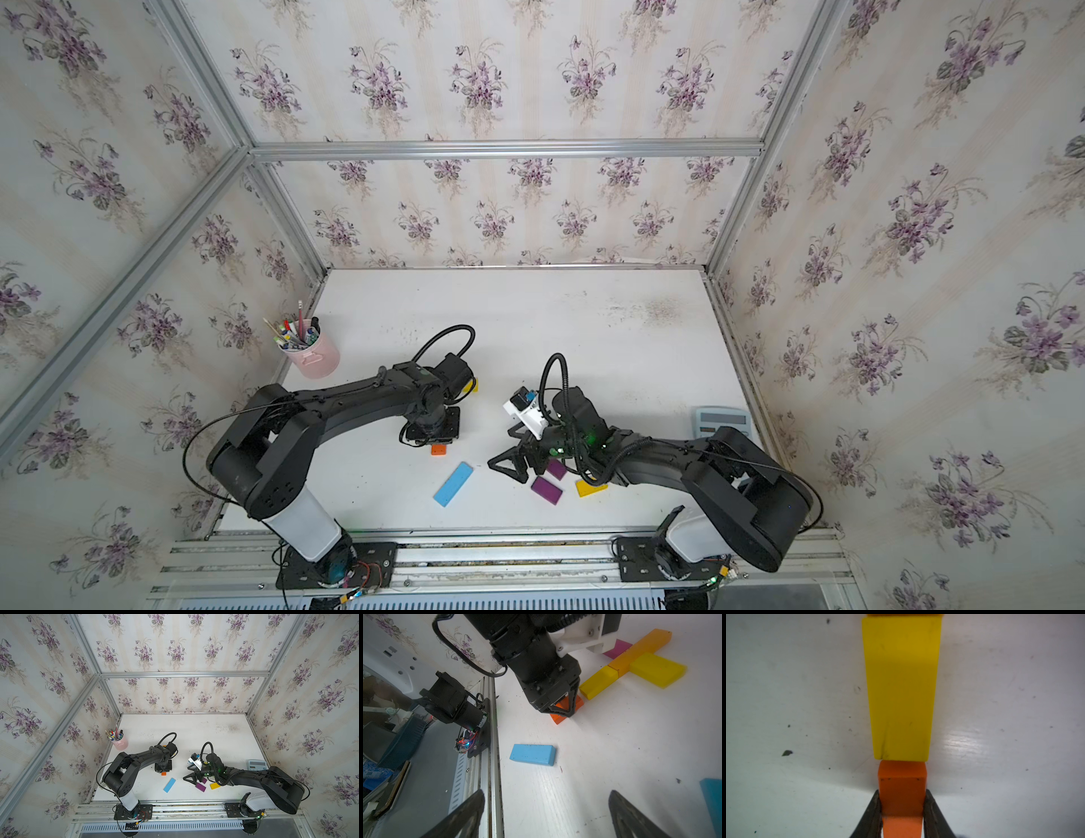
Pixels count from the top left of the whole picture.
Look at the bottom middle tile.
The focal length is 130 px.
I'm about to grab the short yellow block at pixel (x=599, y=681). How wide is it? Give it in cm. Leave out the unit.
3.1

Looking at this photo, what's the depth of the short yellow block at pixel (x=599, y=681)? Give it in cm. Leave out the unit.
21.7

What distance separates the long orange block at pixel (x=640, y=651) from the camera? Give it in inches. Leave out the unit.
8.0

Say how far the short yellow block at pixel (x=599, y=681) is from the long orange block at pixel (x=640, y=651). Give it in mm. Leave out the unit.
75

